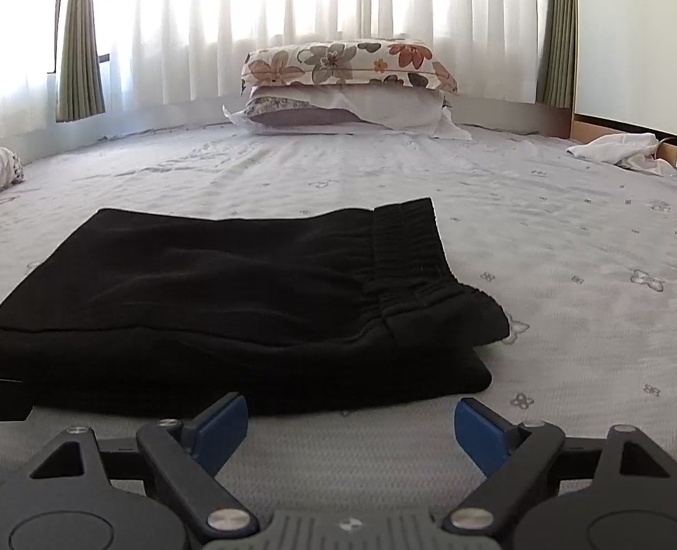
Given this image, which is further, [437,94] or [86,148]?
[86,148]

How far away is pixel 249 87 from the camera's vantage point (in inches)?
49.01

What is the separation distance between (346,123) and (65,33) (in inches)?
55.33

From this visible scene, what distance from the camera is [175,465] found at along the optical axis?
0.231ft

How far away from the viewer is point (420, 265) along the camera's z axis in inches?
10.01

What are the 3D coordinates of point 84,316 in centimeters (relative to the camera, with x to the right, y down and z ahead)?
(-13.6, 2.0, 19.2)

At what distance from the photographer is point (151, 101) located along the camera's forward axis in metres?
1.674

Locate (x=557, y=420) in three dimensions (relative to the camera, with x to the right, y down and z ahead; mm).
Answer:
(99, 65, 163)

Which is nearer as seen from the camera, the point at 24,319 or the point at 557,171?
the point at 24,319

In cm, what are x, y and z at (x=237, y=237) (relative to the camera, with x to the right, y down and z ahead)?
(-7.6, -2.8, 30.7)

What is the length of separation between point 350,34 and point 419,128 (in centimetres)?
63.6

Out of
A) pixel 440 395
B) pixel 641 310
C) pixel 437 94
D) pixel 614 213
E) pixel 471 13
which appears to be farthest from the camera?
pixel 471 13

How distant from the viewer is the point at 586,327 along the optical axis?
9.37 inches

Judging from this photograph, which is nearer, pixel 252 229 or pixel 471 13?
pixel 252 229

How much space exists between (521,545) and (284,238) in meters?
0.282

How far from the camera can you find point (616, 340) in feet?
0.728

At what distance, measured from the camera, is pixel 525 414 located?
0.169 m

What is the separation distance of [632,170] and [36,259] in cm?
126.0

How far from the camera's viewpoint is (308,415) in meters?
0.176

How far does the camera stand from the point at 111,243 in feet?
0.946

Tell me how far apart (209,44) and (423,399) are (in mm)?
1869

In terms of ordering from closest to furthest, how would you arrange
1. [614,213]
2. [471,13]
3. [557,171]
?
[614,213] < [557,171] < [471,13]

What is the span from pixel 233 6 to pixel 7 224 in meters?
1.484
